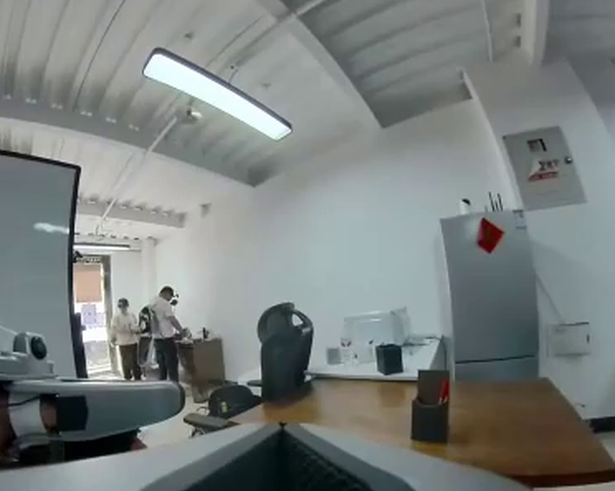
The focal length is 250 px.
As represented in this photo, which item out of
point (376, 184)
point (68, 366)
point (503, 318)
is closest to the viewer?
point (68, 366)

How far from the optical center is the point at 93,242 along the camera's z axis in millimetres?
3613

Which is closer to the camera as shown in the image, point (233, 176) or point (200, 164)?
point (200, 164)

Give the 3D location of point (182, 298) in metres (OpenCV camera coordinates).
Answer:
(-2.087, 0.830, 3.790)

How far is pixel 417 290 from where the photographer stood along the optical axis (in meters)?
1.995

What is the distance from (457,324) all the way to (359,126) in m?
2.175

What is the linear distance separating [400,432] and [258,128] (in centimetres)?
212.3

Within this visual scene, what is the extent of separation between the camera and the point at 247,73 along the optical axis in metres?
1.869

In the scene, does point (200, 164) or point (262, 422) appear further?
point (200, 164)

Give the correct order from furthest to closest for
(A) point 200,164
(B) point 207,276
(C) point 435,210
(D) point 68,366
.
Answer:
(B) point 207,276, (A) point 200,164, (C) point 435,210, (D) point 68,366

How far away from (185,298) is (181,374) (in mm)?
1250

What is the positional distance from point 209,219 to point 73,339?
3.216 metres

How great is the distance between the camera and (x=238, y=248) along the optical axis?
320.9 centimetres

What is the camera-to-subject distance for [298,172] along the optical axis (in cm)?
290.2

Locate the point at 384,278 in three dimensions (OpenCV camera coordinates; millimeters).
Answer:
(684, 278, 2168)

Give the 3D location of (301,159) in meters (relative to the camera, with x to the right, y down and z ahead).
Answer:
(-0.059, -0.999, 2.906)

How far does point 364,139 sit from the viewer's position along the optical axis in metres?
2.533

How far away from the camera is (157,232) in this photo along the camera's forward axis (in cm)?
432.6

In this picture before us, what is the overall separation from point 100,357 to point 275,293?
3832 millimetres

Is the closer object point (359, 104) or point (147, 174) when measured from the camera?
point (359, 104)

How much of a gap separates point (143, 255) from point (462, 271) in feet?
16.849

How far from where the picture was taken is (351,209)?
2469 mm

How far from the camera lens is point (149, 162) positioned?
2555mm
